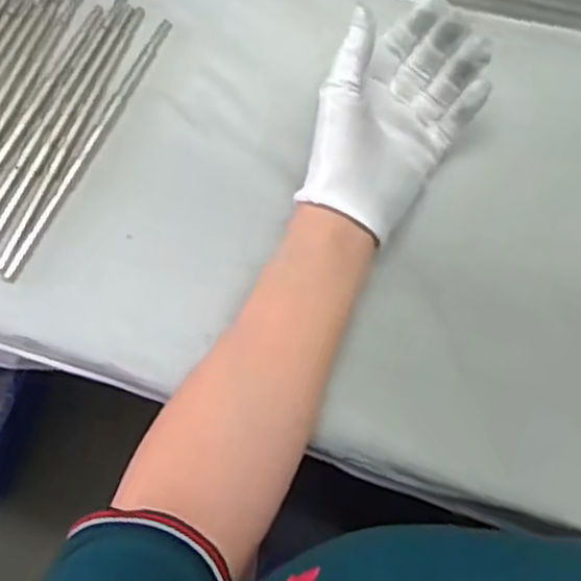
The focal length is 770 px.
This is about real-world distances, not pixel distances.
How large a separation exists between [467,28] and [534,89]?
3.17 inches

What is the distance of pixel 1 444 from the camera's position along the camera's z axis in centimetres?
114.9

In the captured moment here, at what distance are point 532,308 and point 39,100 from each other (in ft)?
1.192

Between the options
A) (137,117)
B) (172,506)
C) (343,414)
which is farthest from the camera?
(137,117)

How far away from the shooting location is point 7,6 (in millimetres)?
586

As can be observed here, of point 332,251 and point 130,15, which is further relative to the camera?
point 130,15

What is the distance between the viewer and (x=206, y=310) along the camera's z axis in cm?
48.4

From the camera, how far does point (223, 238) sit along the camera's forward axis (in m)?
0.498

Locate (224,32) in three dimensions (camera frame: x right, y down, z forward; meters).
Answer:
(-0.046, -0.184, 0.564)

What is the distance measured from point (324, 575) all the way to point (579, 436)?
228 mm

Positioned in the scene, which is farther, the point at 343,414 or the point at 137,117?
the point at 137,117

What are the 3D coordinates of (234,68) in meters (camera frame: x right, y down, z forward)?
(-0.039, -0.156, 0.551)

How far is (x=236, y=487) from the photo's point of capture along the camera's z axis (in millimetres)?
415

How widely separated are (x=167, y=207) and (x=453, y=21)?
8.43 inches

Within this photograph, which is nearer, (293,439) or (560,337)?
(293,439)

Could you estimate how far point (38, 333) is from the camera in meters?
0.496

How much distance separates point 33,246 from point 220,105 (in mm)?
156

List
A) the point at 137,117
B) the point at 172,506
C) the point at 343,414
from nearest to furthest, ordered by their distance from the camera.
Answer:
the point at 172,506
the point at 343,414
the point at 137,117

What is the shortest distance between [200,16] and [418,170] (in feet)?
0.681

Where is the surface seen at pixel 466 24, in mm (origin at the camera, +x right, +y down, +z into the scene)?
(104, -156, 451)

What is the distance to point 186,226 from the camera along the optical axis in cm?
50.7

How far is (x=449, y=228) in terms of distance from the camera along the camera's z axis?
1.604 ft

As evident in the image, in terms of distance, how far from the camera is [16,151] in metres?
0.538
